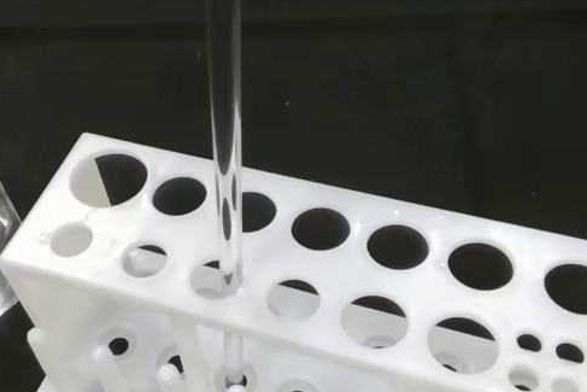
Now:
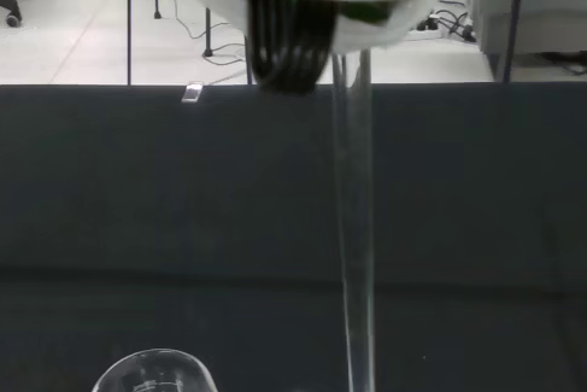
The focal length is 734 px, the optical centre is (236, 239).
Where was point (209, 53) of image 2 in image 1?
out of view
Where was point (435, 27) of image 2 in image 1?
out of view
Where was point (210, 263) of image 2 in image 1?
[39, 13]
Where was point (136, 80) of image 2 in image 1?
out of view
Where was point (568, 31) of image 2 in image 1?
out of view
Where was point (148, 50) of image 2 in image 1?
out of view
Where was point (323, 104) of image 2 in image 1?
out of view
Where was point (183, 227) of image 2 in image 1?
out of view
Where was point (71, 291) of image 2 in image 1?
out of view
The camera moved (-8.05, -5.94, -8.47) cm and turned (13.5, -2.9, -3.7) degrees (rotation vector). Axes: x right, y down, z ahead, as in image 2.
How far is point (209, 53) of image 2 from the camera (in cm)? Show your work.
Match in image 1: out of view, so can't triangulate
Depth ≈ 257.5 cm
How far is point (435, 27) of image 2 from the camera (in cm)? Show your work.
Match in image 1: out of view, so can't triangulate
Depth ≈ 262.6 cm
